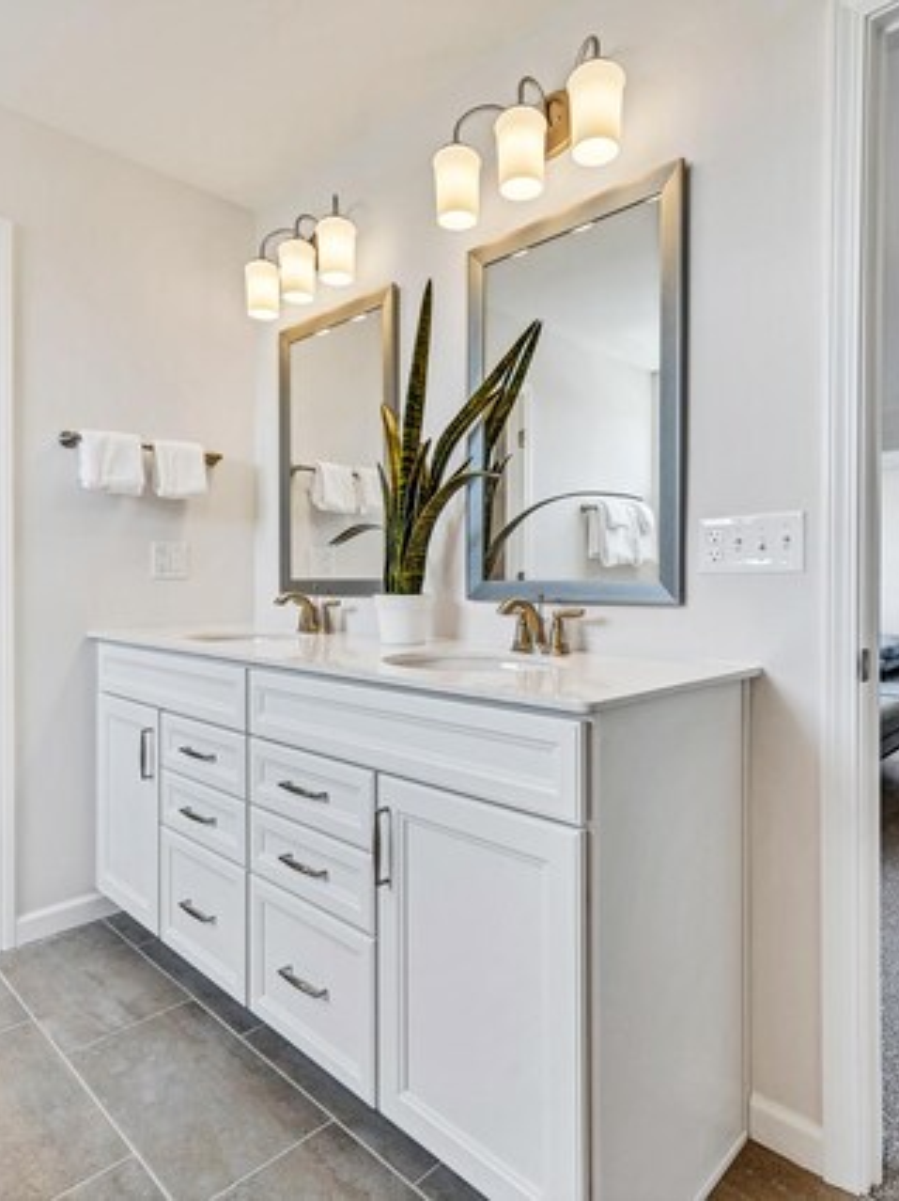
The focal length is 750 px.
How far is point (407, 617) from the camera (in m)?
1.87
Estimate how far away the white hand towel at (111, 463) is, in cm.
221.3
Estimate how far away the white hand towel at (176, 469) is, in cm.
235.7
